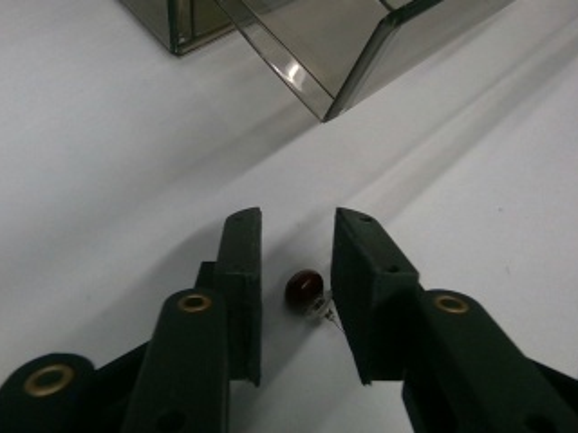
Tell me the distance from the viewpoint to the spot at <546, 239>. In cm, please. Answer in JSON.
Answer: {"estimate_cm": 14.2}
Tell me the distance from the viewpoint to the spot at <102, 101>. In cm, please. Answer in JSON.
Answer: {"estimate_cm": 12.6}
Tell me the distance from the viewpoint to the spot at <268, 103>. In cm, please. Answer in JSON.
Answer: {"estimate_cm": 14.0}
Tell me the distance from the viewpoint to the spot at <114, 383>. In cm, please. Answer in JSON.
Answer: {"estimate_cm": 5.9}
